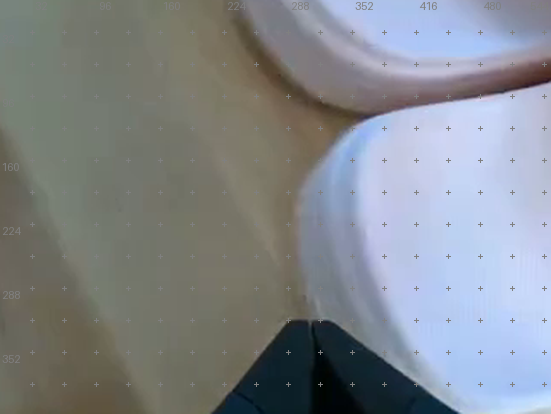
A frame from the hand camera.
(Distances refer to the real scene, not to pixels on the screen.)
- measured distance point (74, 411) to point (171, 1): 0.109 m
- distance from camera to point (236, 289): 0.124 m
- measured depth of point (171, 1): 0.156 m
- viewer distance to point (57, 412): 0.107 m
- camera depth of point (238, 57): 0.152 m
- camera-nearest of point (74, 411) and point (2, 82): point (74, 411)
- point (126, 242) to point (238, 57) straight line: 0.061 m
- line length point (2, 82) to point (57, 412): 0.077 m
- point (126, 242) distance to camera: 0.121 m
